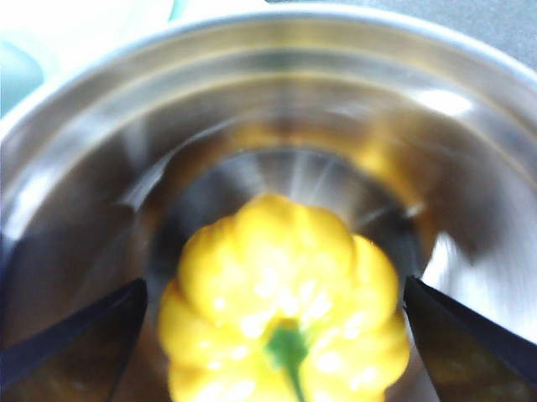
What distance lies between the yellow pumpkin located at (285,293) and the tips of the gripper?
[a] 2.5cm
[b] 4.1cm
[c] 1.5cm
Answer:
a
